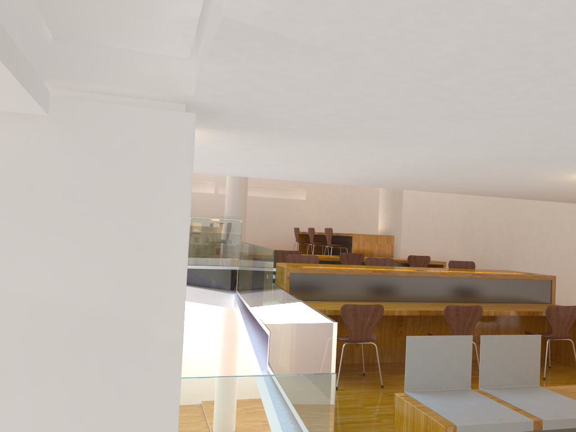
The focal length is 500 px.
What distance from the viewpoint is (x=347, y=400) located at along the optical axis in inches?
150

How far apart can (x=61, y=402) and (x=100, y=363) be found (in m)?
0.11

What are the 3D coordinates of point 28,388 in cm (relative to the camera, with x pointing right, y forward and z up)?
(-56, 107, -37)

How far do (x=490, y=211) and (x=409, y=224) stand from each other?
9.22 feet

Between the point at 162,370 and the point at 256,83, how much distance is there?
0.68 meters

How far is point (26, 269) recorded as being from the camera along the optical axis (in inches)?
42.3

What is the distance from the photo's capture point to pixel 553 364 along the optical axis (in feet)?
17.3

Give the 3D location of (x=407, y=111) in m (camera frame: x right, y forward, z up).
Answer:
(0.28, 1.17, 0.25)

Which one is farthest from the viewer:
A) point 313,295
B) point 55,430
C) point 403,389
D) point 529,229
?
point 529,229

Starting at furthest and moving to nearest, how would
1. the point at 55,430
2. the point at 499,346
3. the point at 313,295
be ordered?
the point at 313,295 > the point at 499,346 > the point at 55,430

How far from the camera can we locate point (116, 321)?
3.68ft

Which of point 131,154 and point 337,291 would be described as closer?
point 131,154

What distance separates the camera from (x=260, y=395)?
263cm

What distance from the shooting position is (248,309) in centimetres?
628

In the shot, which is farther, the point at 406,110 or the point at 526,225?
the point at 526,225

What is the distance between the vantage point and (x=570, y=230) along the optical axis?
7209 mm

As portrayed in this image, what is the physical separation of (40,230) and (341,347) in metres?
4.13

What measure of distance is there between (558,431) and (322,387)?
1714 millimetres

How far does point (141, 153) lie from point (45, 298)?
14.9 inches

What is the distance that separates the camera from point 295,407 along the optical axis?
8.78 ft

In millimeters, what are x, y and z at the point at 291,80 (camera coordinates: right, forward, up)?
(7, 983, 267)

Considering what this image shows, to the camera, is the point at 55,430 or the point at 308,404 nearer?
the point at 55,430

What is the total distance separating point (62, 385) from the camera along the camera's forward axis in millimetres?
1090
